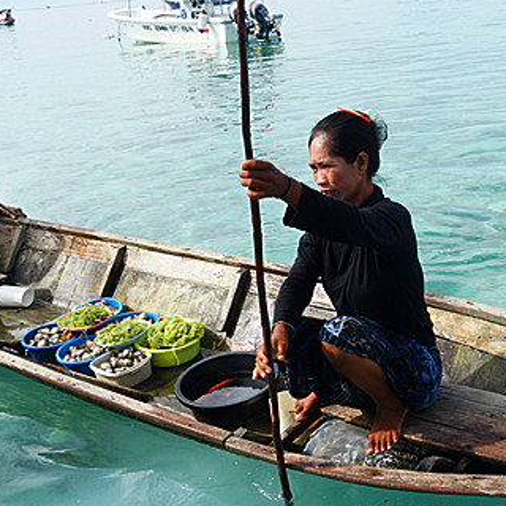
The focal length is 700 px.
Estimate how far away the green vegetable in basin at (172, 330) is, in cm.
461.7
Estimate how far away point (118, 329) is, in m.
4.684
